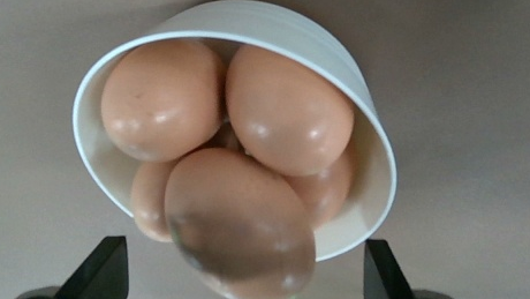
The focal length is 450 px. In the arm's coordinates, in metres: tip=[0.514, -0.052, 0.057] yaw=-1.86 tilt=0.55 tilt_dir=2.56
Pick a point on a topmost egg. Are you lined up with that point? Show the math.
Topmost egg: at (239, 224)
Going straight down, the gripper lands at: (250, 252)
Gap right in the image ≈ -0.002 m
Gap up in the image ≈ 0.022 m
Image right, in the arm's axes = (cos(yaw), sin(yaw)) = (cos(-1.86), sin(-1.86)) = (-0.285, -0.958)
Image up, in the arm's axes = (-sin(yaw), cos(yaw)) = (0.958, -0.285)
Move = gap right × image right + gap up × image up = -0.002 × (-0.285, -0.958) + 0.022 × (0.958, -0.285) = (0.022, -0.004) m
Goal = tip + move = (0.514, -0.052) + (0.022, -0.004) = (0.536, -0.056) m
Distance to move = √(0.022² + (-0.004)²) = 0.022 m
Lined up (within 0.02 m)? 0.022 ≥ 0.02, so no
